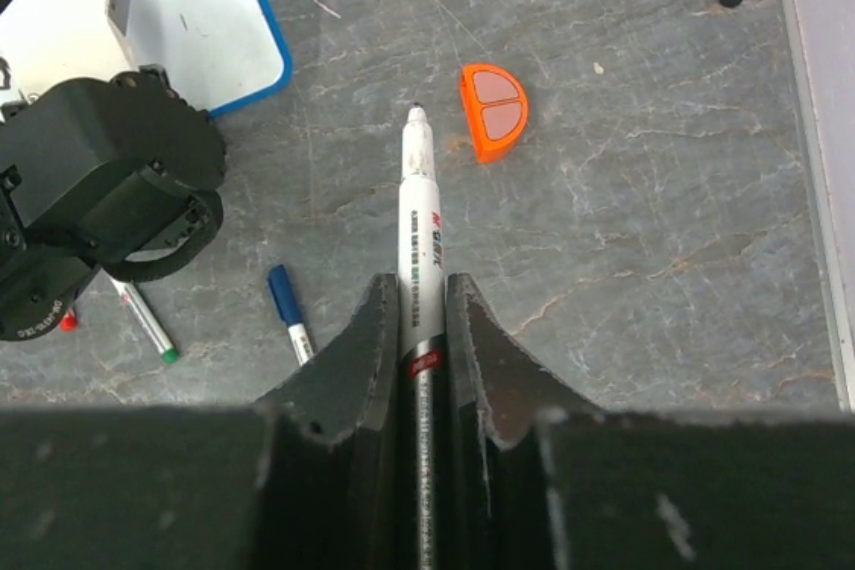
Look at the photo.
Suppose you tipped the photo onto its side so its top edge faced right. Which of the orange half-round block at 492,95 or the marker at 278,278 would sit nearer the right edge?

The orange half-round block.

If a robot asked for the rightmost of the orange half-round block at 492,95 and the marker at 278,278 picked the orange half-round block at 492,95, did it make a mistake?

No.

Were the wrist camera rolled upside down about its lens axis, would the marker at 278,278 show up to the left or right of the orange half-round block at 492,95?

Right.

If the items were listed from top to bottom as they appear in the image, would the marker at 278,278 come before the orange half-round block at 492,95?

No.

